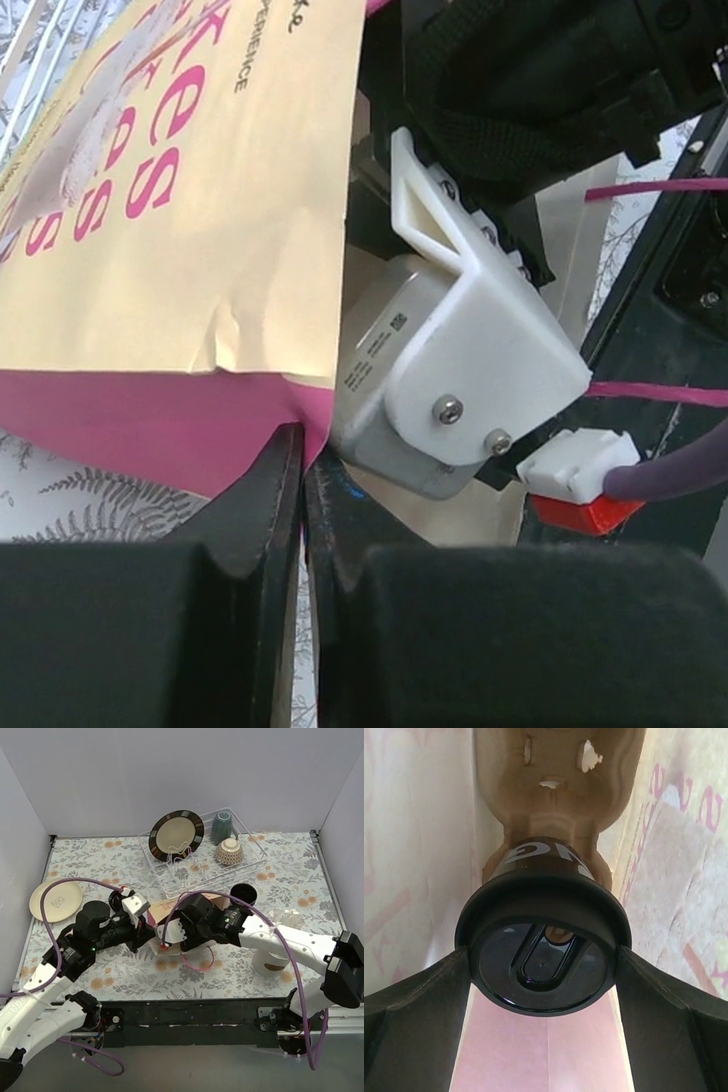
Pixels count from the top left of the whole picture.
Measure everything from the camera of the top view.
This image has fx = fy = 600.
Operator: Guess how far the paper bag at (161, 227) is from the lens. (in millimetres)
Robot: Approximately 139 millimetres
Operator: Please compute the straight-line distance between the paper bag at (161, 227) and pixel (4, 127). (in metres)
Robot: Approximately 0.334 metres
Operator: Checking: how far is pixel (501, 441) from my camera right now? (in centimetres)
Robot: Approximately 12.5 centimetres
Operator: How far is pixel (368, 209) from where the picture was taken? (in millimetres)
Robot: Approximately 141 millimetres
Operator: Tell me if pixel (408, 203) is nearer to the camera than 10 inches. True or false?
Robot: True
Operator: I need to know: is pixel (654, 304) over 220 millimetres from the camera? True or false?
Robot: True
